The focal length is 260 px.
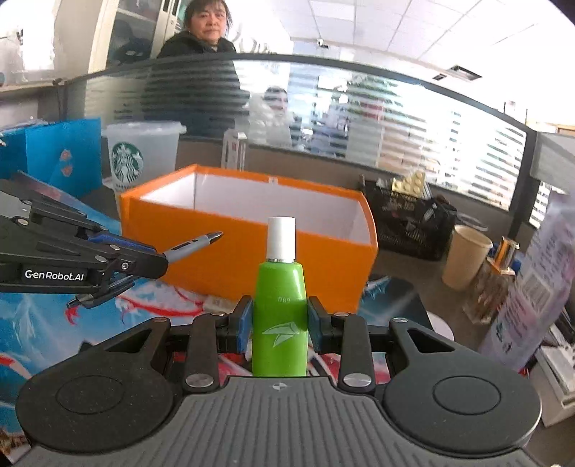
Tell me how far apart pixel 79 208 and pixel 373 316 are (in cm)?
52.6

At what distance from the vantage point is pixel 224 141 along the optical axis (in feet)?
1.824

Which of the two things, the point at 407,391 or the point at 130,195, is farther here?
the point at 130,195

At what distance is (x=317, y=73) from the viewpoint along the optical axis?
0.485m

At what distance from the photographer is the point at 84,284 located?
0.117 meters

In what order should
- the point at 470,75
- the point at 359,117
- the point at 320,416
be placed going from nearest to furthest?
the point at 320,416
the point at 359,117
the point at 470,75

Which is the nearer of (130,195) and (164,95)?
(130,195)

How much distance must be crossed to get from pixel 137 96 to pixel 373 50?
15.689ft

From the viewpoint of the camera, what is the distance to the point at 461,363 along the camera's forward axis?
0.054 meters

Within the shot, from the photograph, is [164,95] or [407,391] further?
[164,95]

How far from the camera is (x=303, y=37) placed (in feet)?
12.459

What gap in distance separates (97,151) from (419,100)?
76.9 centimetres

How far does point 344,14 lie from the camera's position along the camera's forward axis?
255.9 cm

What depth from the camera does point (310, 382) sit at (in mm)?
56

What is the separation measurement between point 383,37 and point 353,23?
1.975 ft

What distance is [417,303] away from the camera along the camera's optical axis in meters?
0.328

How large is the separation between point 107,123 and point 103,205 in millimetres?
369

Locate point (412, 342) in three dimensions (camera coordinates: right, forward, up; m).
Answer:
(0.042, 0.071, -0.032)

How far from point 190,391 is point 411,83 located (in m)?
0.603

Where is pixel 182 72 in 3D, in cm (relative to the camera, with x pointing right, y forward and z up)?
(-23.6, 54.9, 41.9)

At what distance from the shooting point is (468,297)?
0.322 metres

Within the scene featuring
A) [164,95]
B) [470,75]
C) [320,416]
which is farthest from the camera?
[470,75]

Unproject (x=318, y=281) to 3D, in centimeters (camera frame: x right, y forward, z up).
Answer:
(3.9, 25.0, -4.1)
